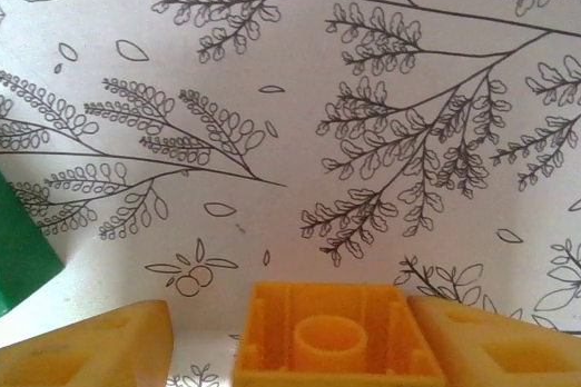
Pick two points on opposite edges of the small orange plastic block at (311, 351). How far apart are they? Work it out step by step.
True size ≈ 3.2 cm
Endpoints: (238, 351), (431, 351)
Size in pixels = 431 - 238 = 193 px
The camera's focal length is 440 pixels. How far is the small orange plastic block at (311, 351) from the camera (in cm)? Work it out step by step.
Distance = focal length * true size / size in pixels = 440 * 3.2 / 193 = 7.3 cm
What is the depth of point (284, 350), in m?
0.082
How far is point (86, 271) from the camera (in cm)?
9.5
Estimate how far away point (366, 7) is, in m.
0.085
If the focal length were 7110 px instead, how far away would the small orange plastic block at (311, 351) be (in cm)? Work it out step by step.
Distance = focal length * true size / size in pixels = 7110 * 3.2 / 193 = 117.9 cm
